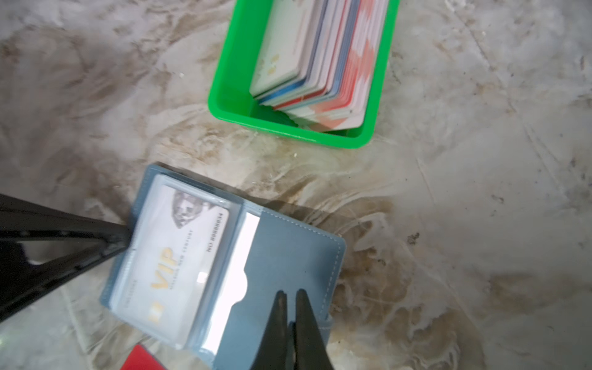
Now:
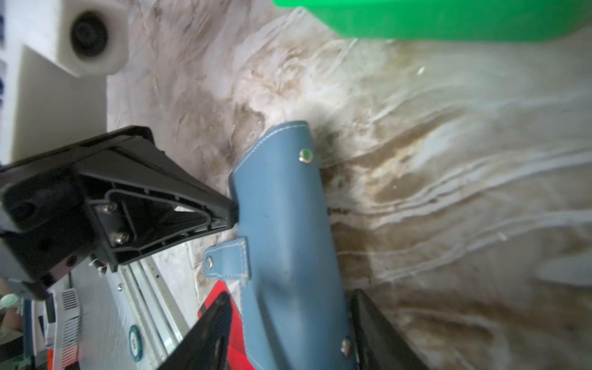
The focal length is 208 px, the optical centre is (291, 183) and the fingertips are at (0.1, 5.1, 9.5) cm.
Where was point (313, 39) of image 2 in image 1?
[227, 125]
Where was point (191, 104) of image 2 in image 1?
[82, 162]
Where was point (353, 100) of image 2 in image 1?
[260, 168]
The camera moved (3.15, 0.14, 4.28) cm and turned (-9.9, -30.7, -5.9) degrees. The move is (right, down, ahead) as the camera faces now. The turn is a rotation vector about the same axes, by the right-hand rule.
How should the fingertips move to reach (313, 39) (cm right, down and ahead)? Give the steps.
Match in image 1: (227, 125)
Lens distortion: small
With the camera's turn undone = (227, 125) rotated by (9.9, 30.7, 5.9) degrees = (350, 83)
Shift in y = 83 - 39 = 44 px
Pixels from centre = 83 - 183 = -100 px
Depth = (focal length · move down - pixels from centre · move ahead) / shift = (208 · 0.14 - (-100) · 4.28) / 44 = (29.12 - (-428)) / 44 = 457.12 / 44 = 10.4 cm
Right of the camera ≈ 1.1 cm
Down from the camera ≈ -6.7 cm
Offset = (right, down, depth) - fingertips = (1.1, -6.7, 10.4) - (0.1, 5.1, 9.5) = (1.0, -11.8, 0.9) cm
Between the fingers? no
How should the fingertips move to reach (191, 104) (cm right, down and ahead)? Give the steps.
Match in image 1: (82, 162)
Lens distortion: small
With the camera's turn undone = (82, 162) rotated by (9.9, 30.7, 5.9) degrees = (238, 124)
Shift in x = 238 - 191 = 47 px
Pixels from centre = 238 - 291 = -53 px
Depth = (focal length · move right - pixels from centre · move ahead) / shift = (208 · 3.15 - (-53) · 4.28) / 47 = (655.2 - (-226.84)) / 47 = 882.04 / 47 = 18.8 cm
Right of the camera ≈ -9.0 cm
Down from the camera ≈ -6.7 cm
Offset = (right, down, depth) - fingertips = (-9.0, -6.7, 18.8) - (0.1, 5.1, 9.5) = (-9.1, -11.8, 9.3) cm
Between the fingers? no
